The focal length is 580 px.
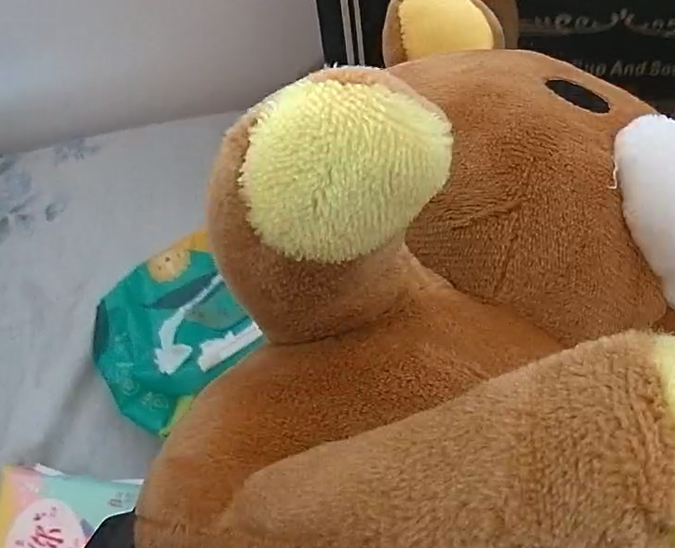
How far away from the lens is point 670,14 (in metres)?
0.220

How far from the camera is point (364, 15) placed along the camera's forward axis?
0.231 m

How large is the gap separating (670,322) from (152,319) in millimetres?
249

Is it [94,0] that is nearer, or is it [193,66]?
[94,0]

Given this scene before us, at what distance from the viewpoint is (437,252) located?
0.266ft

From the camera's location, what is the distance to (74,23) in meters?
0.373

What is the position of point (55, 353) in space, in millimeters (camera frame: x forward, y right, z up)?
(293, -159, -42)

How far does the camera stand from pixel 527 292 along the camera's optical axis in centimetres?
7.9

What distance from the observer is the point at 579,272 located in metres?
0.079

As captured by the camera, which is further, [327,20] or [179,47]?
[179,47]

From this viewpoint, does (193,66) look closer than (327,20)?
No

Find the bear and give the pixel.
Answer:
(444, 411)

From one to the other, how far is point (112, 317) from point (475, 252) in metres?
0.237

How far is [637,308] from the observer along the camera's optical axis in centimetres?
7.9

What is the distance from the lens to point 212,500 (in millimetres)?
66

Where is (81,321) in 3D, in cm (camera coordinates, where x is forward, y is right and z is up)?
(31.0, -14.9, -2.6)

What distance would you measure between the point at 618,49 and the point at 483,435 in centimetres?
25.6

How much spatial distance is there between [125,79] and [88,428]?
0.274 meters
